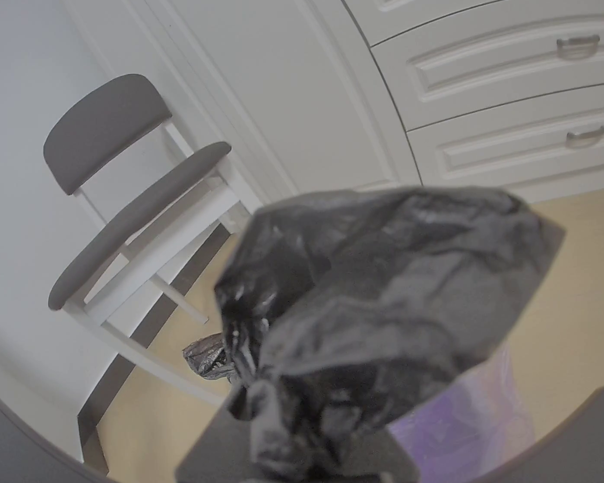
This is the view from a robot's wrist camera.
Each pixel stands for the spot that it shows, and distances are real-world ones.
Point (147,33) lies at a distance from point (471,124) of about 33.9 inches.
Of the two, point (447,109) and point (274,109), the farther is point (274,109).
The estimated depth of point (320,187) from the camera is 24.1 inches.
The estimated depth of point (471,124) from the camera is 13.5 inches.
